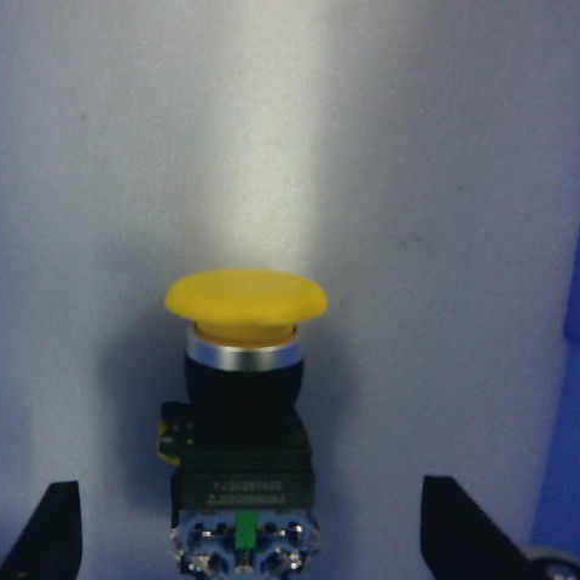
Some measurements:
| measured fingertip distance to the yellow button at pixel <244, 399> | 41 mm |
